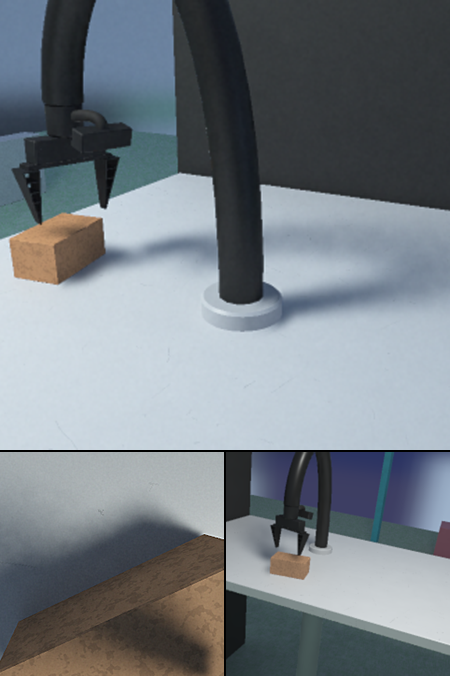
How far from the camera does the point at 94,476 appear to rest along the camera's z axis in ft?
0.515

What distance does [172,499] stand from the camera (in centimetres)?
16.4

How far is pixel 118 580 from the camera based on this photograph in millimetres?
157

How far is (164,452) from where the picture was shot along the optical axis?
6.24 inches

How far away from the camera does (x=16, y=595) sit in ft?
0.539

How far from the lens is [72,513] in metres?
0.159

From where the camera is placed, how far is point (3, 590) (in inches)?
6.41

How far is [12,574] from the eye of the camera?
0.162 metres
